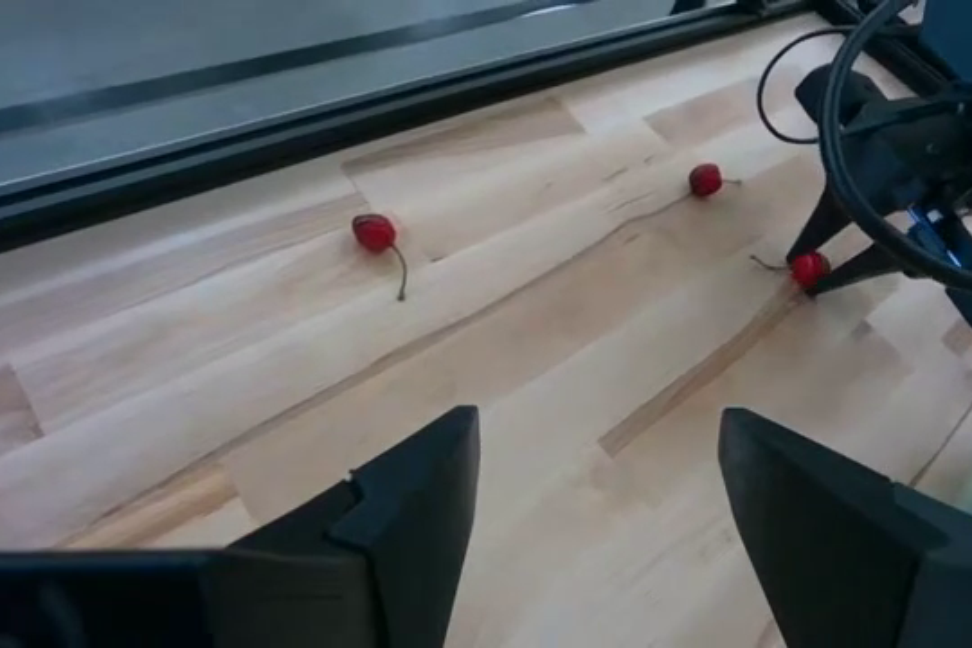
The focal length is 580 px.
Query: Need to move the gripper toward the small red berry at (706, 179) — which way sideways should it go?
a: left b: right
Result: b: right
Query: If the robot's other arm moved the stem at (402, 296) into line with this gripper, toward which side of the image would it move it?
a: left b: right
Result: b: right
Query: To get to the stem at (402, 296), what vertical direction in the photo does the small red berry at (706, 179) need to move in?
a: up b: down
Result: b: down
